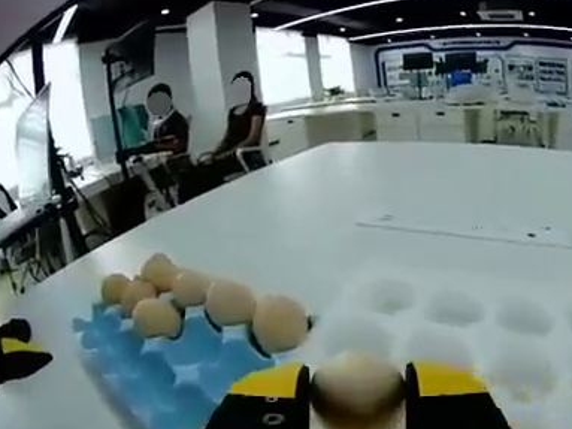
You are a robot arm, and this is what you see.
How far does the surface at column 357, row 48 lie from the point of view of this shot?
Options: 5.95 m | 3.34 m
5.95 m
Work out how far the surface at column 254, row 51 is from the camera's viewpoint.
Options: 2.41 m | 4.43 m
4.43 m
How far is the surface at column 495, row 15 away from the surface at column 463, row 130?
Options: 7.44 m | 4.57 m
4.57 m
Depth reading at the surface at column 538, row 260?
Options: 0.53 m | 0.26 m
0.26 m
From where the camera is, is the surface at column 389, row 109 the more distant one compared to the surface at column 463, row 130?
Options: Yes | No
Yes
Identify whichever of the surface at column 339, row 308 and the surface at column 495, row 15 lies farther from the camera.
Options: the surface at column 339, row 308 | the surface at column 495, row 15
the surface at column 495, row 15
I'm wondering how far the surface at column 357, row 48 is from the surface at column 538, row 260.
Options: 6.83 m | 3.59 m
6.83 m
